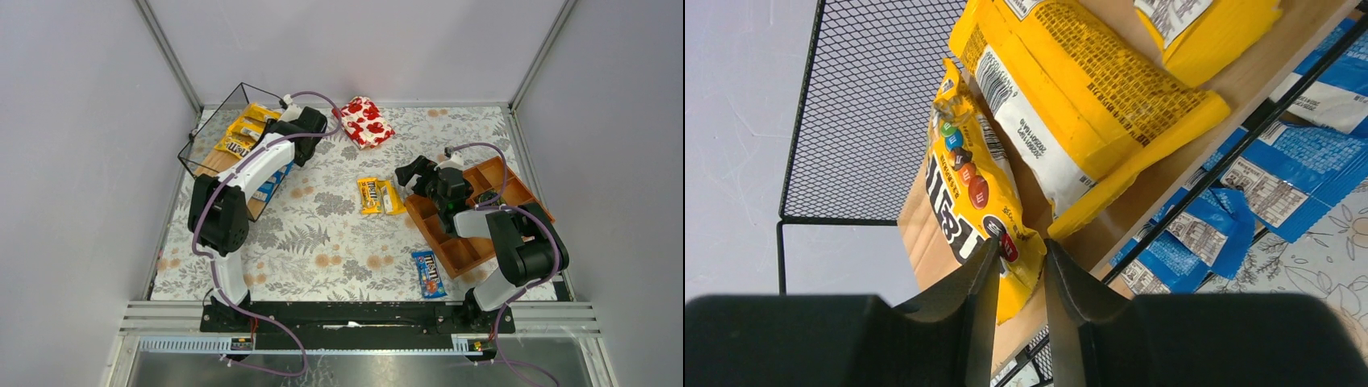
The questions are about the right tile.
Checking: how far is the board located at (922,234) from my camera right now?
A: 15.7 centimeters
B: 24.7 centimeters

B

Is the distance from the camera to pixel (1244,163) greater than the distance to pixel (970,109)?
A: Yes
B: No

A

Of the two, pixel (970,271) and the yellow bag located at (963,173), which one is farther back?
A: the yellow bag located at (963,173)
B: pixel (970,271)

A

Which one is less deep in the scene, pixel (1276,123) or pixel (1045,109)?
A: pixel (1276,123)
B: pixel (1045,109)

B

